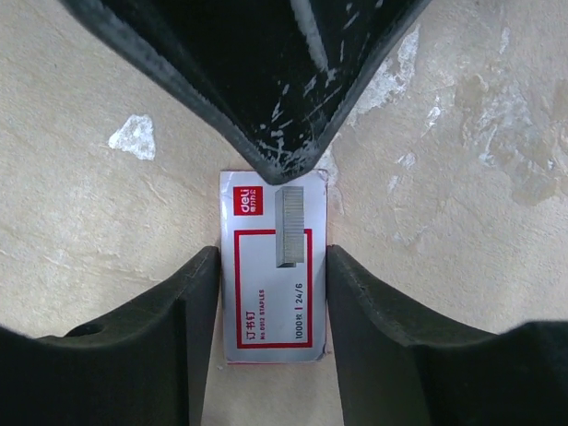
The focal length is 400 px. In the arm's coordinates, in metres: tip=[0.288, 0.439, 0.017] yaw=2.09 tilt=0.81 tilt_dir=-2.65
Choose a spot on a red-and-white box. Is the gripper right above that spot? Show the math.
Red-and-white box: at (272, 214)
Going straight down, the gripper lands at: (271, 252)
Gap right in the picture ≈ 0.000 m
Gap up in the picture ≈ 0.016 m
Picture right, in the arm's axes = (cos(yaw), sin(yaw)) = (cos(2.09), sin(2.09)) = (-0.496, 0.868)
Picture up, in the arm's axes = (-sin(yaw), cos(yaw)) = (-0.868, -0.496)
Move = gap right × picture right + gap up × picture up = 0.000 × (-0.496, 0.868) + 0.016 × (-0.868, -0.496) = (-0.014, -0.008) m
Goal = tip + move = (0.288, 0.439) + (-0.014, -0.008) = (0.274, 0.431) m
Length of the move = √((-0.014)² + (-0.008)²) = 0.016 m
Lined up (within 0.02 m)? 0.016 < 0.02, so yes
